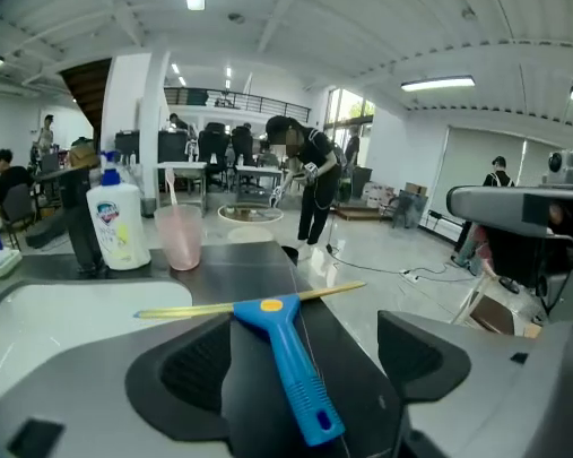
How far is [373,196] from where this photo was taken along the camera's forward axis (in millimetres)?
4112

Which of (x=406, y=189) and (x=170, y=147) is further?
(x=406, y=189)

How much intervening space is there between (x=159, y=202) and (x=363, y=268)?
334.0cm

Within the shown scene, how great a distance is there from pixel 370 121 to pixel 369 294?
665.8cm

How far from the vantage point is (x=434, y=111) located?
9.882 feet

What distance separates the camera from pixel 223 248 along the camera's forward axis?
16.06 inches

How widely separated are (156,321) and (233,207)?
159.2 centimetres

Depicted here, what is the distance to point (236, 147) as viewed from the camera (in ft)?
9.756

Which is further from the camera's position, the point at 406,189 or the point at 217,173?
the point at 406,189

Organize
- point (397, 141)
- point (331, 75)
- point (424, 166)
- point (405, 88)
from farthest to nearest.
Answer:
point (397, 141) → point (424, 166) → point (331, 75) → point (405, 88)

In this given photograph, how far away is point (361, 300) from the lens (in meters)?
1.434

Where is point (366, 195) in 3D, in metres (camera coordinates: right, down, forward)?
(2.281, -0.989, 4.520)

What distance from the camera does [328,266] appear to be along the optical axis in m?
1.924

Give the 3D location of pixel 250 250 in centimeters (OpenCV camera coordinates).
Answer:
(-8.8, 5.2, 41.4)

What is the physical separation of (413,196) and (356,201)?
1.461 metres

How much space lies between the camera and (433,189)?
3467 mm

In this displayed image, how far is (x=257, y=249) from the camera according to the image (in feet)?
1.387

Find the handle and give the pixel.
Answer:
[293,370]
